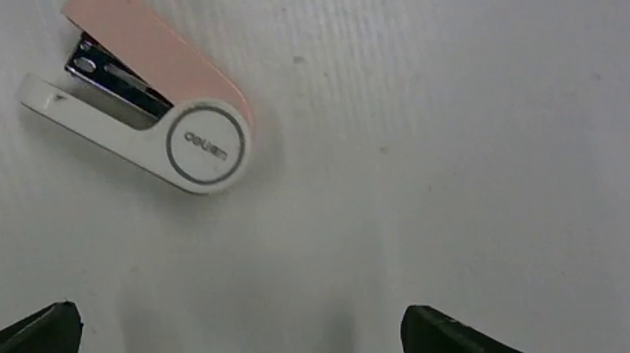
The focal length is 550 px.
The stapler at x=153, y=81 is how far from the camera? Measure in centimetres. Digits only.
Answer: 14.6
Should the hand be moved left or right to match up with the stapler at x=153, y=81?
Answer: left
